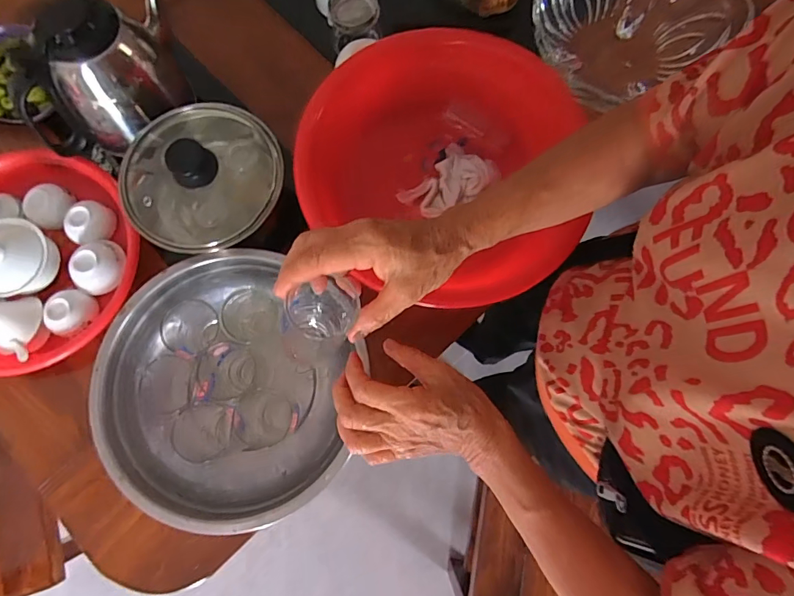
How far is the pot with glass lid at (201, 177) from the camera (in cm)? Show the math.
Endpoints: (118, 175), (285, 175)
Real span ≈ 17.6 cm
Span in pixels = 285 - 118 = 167 px
Focal length ≈ 440 px
Distance from the camera = focal length × real span / span in pixels = 440 × 17.6 / 167 = 46.4 cm
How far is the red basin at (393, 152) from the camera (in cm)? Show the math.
Endpoints: (298, 123), (584, 123)
Real span ≈ 32.3 cm
Span in pixels = 584 - 298 = 286 px
Distance from the camera = focal length × real span / span in pixels = 440 × 32.3 / 286 = 49.7 cm
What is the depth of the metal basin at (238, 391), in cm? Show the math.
Endpoints: (225, 250), (225, 535)
Real span ≈ 29.6 cm
Span in pixels = 535 - 250 = 285 px
Distance from the camera = focal length × real span / span in pixels = 440 × 29.6 / 285 = 45.7 cm
